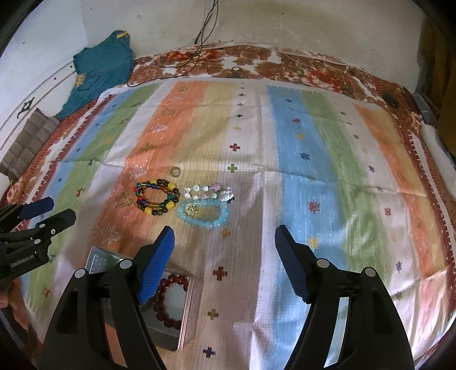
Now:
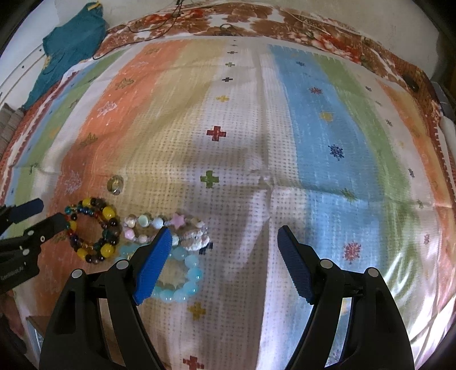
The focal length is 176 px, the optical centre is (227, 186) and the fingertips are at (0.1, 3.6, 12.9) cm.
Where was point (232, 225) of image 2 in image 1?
[244, 188]
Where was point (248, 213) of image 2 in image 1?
[252, 182]
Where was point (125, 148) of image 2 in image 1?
[180, 153]
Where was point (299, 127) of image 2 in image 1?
[281, 143]
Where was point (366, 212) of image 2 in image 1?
[323, 187]
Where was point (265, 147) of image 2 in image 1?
[261, 154]
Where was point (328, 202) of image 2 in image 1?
[295, 179]
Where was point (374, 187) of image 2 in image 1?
[331, 174]
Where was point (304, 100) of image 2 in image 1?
[287, 127]
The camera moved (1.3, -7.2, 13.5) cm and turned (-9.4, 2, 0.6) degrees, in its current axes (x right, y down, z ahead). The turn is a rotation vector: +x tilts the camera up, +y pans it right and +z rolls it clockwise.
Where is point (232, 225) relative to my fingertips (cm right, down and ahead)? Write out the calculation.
In image 1: (244, 188)
Lens distortion: small
With the camera's turn undone = (244, 188) rotated by (9.4, -2, -0.6) degrees = (238, 159)
Disparity in y = 159 − 225 = -66 px
Pixels from centre = 159 − 186 = -27 px
Depth = (focal length × move down − pixels from centre × move ahead) ÷ disparity = (176 × (-7.2) − (-27) × 13.5) ÷ (-66) = (-1267.2 − (-364.5)) ÷ (-66) = -902.7 ÷ (-66) = 13.7 cm
Right of the camera = (x − centre x) × depth ÷ focal length = (232 − 227) × 13.7 ÷ 176 = 0.4 cm
Down from the camera = (y − centre y) × depth ÷ focal length = (225 − 186) × 13.7 ÷ 176 = 3.0 cm
From the fingertips = (right, down, depth) − fingertips = (0.4, 3.0, 13.7) − (0.1, 3.6, 12.9) = (0.3, -0.6, 0.8) cm
Between the fingers? maybe
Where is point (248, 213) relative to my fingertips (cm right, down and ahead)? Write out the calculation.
In image 1: (252, 182)
Lens distortion: small
With the camera's turn undone = (252, 182) rotated by (9.4, -2, -0.6) degrees = (246, 153)
Disparity in y = 153 − 213 = -60 px
Pixels from centre = 153 − 186 = -33 px
Depth = (focal length × move down − pixels from centre × move ahead) ÷ disparity = (176 × (-7.2) − (-33) × 13.5) ÷ (-60) = (-1267.2 − (-445.5)) ÷ (-60) = -821.7 ÷ (-60) = 13.7 cm
Right of the camera = (x − centre x) × depth ÷ focal length = (248 − 227) × 13.7 ÷ 176 = 1.6 cm
Down from the camera = (y − centre y) × depth ÷ focal length = (213 − 186) × 13.7 ÷ 176 = 2.1 cm
From the fingertips = (right, down, depth) − fingertips = (1.6, 2.1, 13.7) − (0.1, 3.6, 12.9) = (1.5, -1.5, 0.8) cm
Between the fingers? maybe
